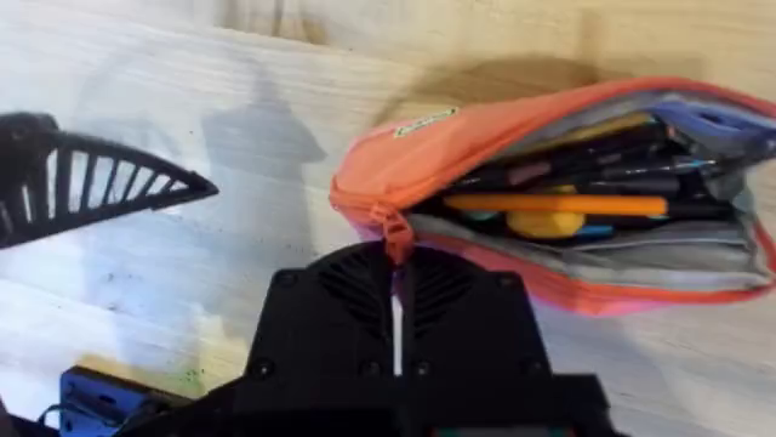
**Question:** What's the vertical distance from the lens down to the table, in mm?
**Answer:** 286 mm

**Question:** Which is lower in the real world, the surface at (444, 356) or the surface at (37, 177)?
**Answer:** The surface at (37, 177)

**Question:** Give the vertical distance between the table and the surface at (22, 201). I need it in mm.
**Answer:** 171 mm

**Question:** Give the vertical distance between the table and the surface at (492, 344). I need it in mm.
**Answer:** 198 mm

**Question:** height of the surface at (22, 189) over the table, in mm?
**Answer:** 171 mm

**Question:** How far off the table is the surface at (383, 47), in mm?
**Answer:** 0 mm

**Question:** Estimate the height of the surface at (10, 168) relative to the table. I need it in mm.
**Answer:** 174 mm

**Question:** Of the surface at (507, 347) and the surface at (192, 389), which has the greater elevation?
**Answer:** The surface at (507, 347)

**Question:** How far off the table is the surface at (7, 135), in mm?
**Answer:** 175 mm

